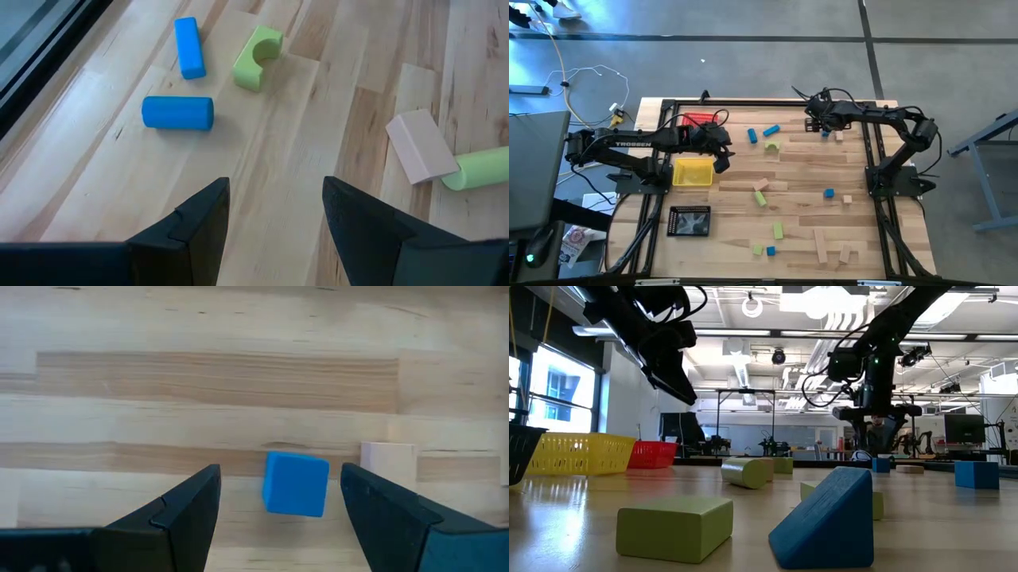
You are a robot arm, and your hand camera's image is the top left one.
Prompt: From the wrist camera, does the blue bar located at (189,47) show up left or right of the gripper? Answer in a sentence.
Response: The blue bar located at (189,47) lies to the gripper's left.

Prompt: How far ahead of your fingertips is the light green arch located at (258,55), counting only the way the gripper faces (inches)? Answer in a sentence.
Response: The forward offset of the light green arch located at (258,55) from the gripper's fingertips along the tool axis is 7.6 inches.

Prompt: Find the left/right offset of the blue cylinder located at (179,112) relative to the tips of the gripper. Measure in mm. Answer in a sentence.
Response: To line the gripper up with the blue cylinder located at (179,112), it needs to move 81 millimeters left.

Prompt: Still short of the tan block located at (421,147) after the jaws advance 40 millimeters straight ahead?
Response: Yes.

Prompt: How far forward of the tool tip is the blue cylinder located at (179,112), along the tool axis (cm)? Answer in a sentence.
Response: Along where the gripper points, the separation between its tips and the blue cylinder located at (179,112) is 13.6 centimeters.

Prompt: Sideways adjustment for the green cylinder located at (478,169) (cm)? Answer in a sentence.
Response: The side offset from the fingertips to the green cylinder located at (478,169) works out to 17.6 centimeters right.

